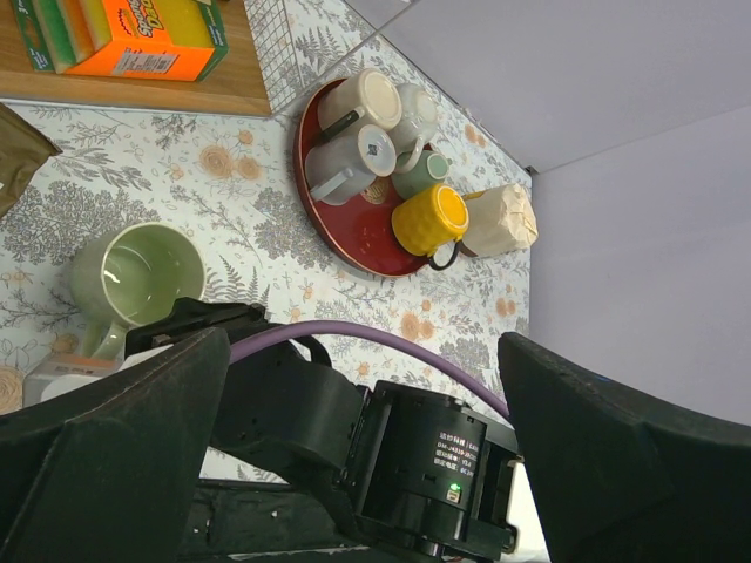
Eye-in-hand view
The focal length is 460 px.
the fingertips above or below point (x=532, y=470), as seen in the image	above
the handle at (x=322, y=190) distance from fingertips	17.6 inches
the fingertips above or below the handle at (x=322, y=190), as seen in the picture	below
